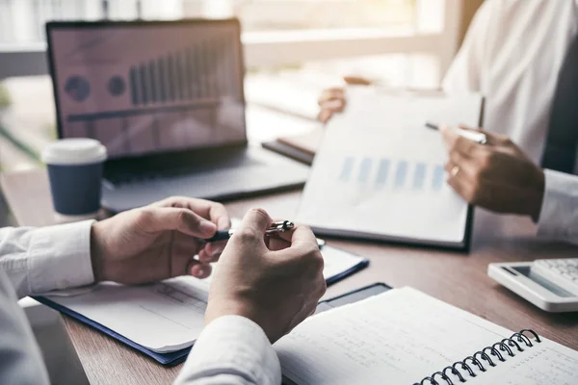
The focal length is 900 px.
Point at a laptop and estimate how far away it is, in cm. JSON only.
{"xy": [162, 110], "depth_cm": 124.9}
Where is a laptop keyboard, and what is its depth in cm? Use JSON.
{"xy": [180, 171], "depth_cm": 122.5}
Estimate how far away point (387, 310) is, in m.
0.818
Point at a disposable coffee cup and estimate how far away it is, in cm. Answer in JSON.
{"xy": [75, 176], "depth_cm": 102.1}
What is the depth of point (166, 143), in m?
1.260
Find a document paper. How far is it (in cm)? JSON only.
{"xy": [163, 304], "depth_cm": 83.6}
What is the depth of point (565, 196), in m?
1.027
